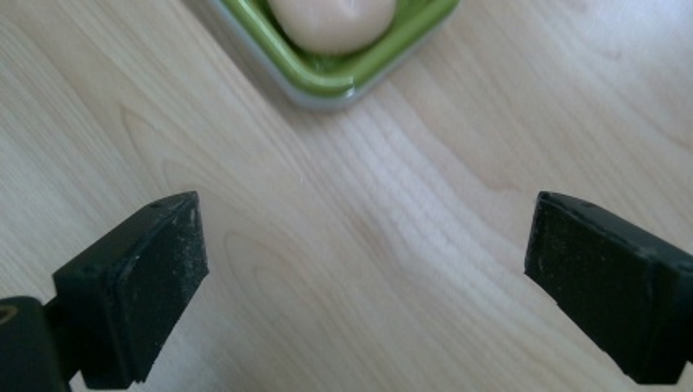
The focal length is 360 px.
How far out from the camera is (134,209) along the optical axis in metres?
0.164

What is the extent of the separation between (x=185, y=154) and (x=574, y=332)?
0.219 meters

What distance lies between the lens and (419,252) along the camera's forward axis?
0.181 m

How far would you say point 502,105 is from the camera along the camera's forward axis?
0.187 m

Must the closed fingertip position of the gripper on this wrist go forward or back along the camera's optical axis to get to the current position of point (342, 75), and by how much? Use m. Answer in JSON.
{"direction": "forward", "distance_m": 0.030}

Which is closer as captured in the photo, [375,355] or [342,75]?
[342,75]

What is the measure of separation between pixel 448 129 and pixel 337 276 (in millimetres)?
94

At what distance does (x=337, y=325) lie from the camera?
6.91 inches

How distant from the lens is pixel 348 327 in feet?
0.579

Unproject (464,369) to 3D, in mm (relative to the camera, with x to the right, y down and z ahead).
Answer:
(61, 90, 182)

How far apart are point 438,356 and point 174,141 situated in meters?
0.169

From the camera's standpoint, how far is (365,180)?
0.584 ft

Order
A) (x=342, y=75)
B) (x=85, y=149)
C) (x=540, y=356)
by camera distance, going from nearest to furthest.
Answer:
(x=342, y=75), (x=85, y=149), (x=540, y=356)

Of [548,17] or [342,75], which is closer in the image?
[342,75]

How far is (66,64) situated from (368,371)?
0.206 m

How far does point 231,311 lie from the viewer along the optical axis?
0.557ft

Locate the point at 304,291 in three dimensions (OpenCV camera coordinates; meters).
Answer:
(-0.020, 0.047, 0.174)

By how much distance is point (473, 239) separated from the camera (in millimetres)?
184

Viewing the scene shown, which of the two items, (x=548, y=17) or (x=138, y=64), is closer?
(x=138, y=64)

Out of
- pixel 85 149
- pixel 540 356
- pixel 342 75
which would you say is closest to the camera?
pixel 342 75

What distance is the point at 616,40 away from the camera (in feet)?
0.640

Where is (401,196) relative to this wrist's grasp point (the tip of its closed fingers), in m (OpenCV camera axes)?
(0.019, -0.006, 0.067)

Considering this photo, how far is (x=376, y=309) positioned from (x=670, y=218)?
17.1 centimetres

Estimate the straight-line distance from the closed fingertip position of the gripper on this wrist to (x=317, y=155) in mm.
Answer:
72

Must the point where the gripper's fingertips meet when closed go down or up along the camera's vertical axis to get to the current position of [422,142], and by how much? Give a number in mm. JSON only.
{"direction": "up", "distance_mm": 33}

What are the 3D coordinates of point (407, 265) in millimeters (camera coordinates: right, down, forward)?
(31, 35, 180)

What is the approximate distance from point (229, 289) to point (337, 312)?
0.175 ft
